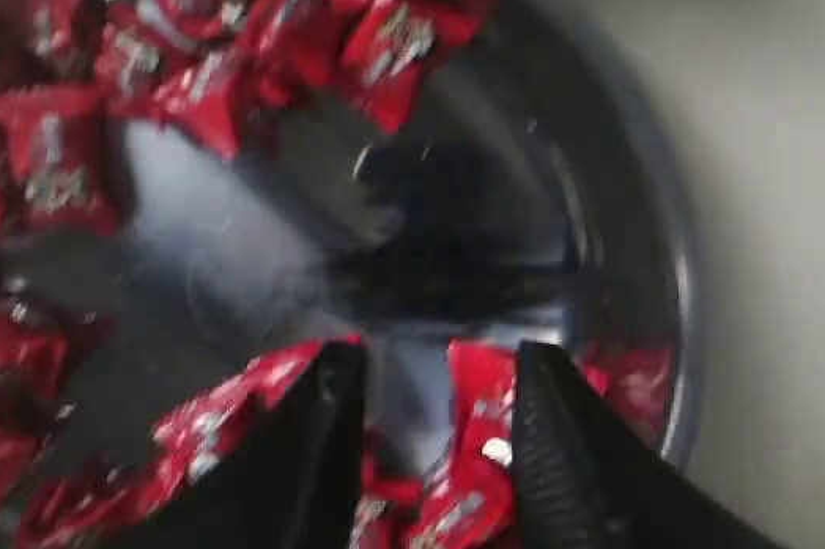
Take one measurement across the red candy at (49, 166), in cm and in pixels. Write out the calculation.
True span ≈ 3.6 cm
Opposite edges: (40, 87), (57, 226)
Span in the image = √((57 − 40)² + (226 − 87)²) = 140 px
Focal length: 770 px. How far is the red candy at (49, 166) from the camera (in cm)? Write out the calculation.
Distance = focal length × true span / span in the image = 770 × 3.6 / 140 = 19.8 cm
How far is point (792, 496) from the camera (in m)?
0.222
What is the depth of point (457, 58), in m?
0.210
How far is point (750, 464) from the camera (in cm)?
22.2
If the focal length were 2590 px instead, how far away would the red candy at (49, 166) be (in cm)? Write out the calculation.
Distance = focal length × true span / span in the image = 2590 × 3.6 / 140 = 66.6 cm
